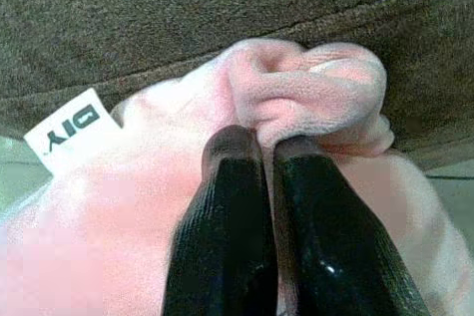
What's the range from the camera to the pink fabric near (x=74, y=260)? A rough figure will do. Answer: 0.11 metres
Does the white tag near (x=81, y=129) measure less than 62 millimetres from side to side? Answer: yes
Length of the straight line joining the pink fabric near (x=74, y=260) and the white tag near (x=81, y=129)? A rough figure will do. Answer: 0.04 metres
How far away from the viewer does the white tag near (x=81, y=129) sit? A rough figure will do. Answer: 0.12 metres
